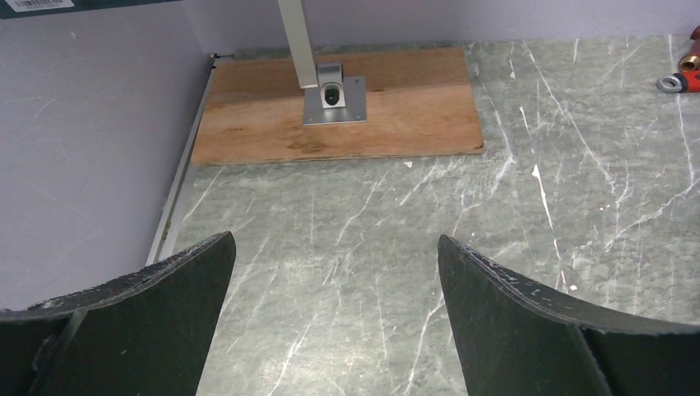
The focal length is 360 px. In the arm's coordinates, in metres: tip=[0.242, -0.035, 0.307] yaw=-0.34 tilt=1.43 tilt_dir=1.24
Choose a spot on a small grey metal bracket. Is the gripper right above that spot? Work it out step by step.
Small grey metal bracket: pixel (319, 115)
Where the gripper would land: (358, 350)
Error right in the image ≈ -0.058 m
Error up in the image ≈ 0.342 m
Image right, in the arm's axes = (cos(yaw), sin(yaw)) = (cos(-0.34), sin(-0.34)) = (0.943, -0.333)
Image up, in the arm's axes = (-sin(yaw), cos(yaw)) = (0.333, 0.943)
Move = error right × image right + error up × image up = -0.058 × (0.943, -0.333) + 0.342 × (0.333, 0.943) = (0.059, 0.342) m
New position = tip + move = (0.242, -0.035) + (0.059, 0.342) = (0.301, 0.307) m
Distance to move = √(0.059² + 0.342²) = 0.347 m
Lined up (within 0.02 m)? 0.347 ≥ 0.02, so no
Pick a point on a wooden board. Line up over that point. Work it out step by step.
Wooden board: pixel (421, 123)
Where the gripper would land: (358, 350)
Error right in the image ≈ 0.099 m
Error up in the image ≈ 0.319 m
Image right, in the arm's axes = (cos(yaw), sin(yaw)) = (cos(-0.34), sin(-0.34)) = (0.943, -0.333)
Image up, in the arm's axes = (-sin(yaw), cos(yaw)) = (0.333, 0.943)
Move = error right × image right + error up × image up = 0.099 × (0.943, -0.333) + 0.319 × (0.333, 0.943) = (0.200, 0.268) m
New position = tip + move = (0.242, -0.035) + (0.200, 0.268) = (0.442, 0.233) m
Distance to move = √(0.200² + 0.268²) = 0.334 m
Already lined up (within 0.02 m)? 0.334 ≥ 0.02, so no
